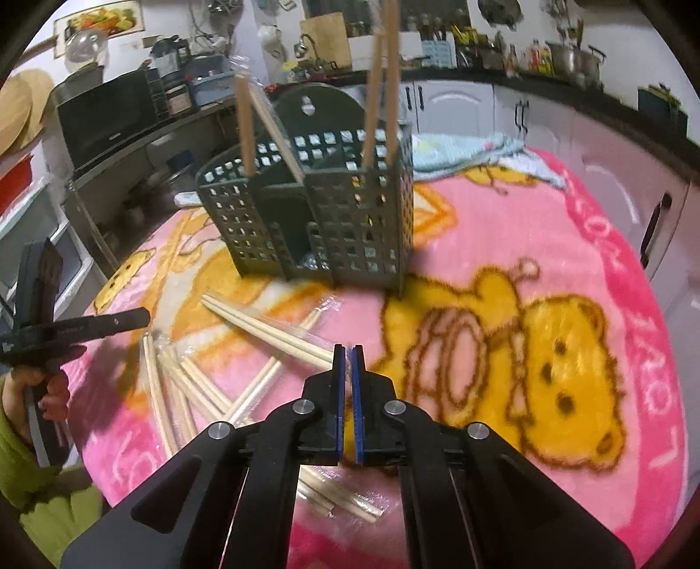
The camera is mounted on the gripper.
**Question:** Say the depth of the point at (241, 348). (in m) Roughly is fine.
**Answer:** 0.20 metres

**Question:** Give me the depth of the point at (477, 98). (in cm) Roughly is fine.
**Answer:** 96 centimetres

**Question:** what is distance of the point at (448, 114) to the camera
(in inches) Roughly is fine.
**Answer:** 42 inches

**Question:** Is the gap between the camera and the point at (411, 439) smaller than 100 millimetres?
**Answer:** yes

